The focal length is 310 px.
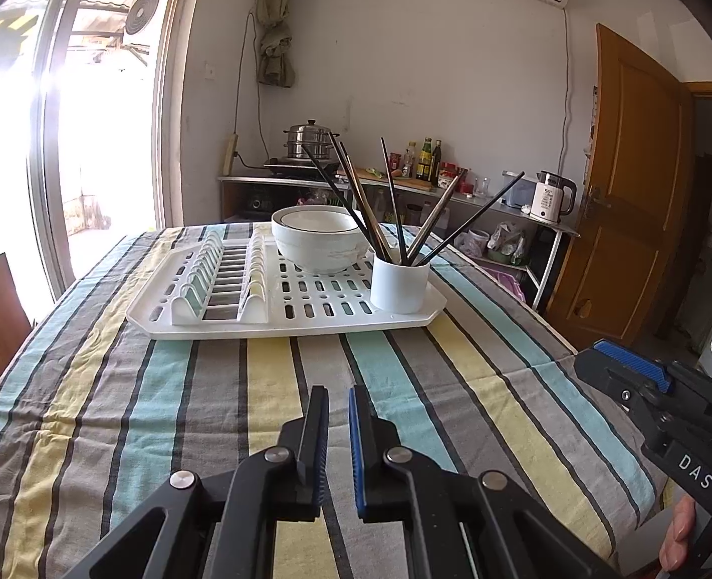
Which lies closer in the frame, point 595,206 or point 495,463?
point 495,463

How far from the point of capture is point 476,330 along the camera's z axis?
372 mm

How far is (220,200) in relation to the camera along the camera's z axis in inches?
59.84

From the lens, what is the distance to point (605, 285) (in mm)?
1307

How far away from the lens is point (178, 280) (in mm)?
386

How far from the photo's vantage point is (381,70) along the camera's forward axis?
58.26 inches

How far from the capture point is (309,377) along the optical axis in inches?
10.45

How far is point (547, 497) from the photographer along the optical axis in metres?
0.16

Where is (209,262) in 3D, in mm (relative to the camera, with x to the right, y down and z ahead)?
(-212, -42, 412)

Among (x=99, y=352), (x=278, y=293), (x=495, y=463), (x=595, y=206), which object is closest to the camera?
(x=495, y=463)

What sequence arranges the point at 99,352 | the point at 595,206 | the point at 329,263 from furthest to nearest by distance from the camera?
the point at 595,206
the point at 329,263
the point at 99,352

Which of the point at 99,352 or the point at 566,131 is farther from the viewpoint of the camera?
the point at 566,131

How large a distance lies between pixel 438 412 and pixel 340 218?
0.34 meters

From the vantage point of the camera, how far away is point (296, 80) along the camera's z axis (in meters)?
1.58

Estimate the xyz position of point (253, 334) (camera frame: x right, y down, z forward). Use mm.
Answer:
(-101, 44, 290)

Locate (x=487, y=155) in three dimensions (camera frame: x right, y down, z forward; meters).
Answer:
(0.757, -0.777, 1.536)

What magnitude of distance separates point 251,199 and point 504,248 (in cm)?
144.8

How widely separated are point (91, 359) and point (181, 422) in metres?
0.15

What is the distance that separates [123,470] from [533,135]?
2.03 metres

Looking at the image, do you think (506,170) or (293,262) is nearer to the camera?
(293,262)

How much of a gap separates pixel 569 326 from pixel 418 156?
1.30 metres

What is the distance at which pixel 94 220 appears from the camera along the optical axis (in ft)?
6.79

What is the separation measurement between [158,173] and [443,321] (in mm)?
1429
